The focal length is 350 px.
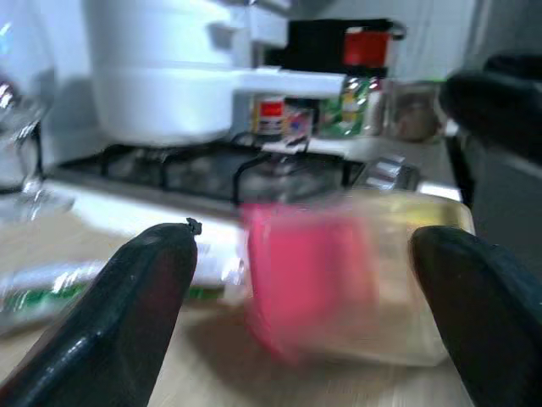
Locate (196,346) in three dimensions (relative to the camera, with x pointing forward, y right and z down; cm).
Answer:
(17.7, -4.1, 7.3)

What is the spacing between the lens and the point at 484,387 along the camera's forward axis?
6.9 cm

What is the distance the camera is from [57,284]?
7.35 inches

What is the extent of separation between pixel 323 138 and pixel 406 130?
0.622ft

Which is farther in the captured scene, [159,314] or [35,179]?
[35,179]

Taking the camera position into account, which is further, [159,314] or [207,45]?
[207,45]

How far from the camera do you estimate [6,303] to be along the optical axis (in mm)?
177

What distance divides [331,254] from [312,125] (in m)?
0.62

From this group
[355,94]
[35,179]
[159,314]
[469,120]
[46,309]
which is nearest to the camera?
[159,314]

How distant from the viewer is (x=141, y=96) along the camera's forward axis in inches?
16.25

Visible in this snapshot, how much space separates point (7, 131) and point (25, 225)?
0.321 ft

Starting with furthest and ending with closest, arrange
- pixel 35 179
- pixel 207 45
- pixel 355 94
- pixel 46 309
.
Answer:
pixel 355 94
pixel 207 45
pixel 35 179
pixel 46 309

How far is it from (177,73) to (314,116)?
426 millimetres

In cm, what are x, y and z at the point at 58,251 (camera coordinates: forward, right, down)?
(25.9, -16.4, 3.6)

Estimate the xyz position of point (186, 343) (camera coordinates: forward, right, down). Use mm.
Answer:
(178, -46, 73)

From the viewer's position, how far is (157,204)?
0.38m

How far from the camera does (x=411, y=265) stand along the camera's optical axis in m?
0.10

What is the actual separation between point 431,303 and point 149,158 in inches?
18.49

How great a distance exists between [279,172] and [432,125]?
1.599ft

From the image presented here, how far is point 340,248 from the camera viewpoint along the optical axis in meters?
0.14

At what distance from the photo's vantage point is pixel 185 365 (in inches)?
6.50

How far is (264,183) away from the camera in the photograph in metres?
0.42

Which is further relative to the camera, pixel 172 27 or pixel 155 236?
pixel 172 27
